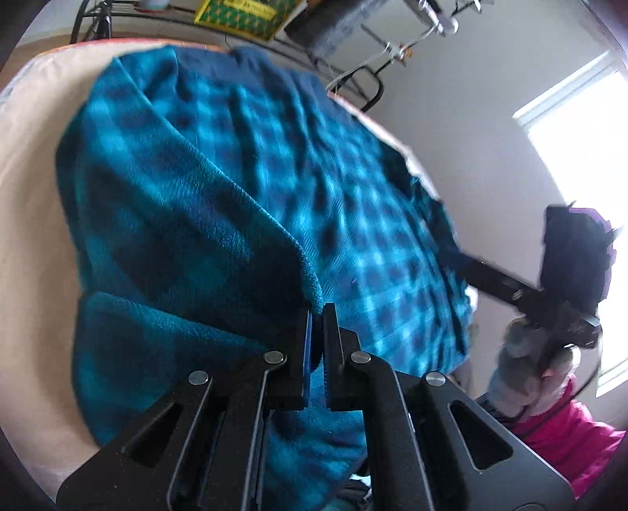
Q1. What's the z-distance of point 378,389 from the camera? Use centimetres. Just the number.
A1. 5.8

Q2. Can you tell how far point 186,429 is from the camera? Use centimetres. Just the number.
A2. 4.2

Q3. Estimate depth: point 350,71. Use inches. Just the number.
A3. 44.7

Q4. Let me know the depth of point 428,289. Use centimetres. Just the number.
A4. 35.2

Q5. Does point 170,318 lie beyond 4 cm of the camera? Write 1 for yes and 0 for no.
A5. 1

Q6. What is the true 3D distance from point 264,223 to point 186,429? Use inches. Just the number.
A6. 4.1

